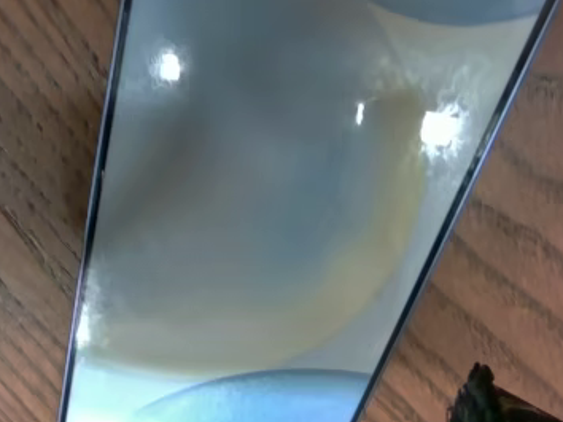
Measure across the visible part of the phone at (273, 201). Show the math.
Physical size ~ 7.6 cm
Endpoints: (96, 173), (451, 230)
Apparent size = sqrt((451 - 96)**2 + (230 - 173)**2) = 360 px
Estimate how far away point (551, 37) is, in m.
0.102
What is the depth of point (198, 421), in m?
0.133
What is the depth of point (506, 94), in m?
0.097
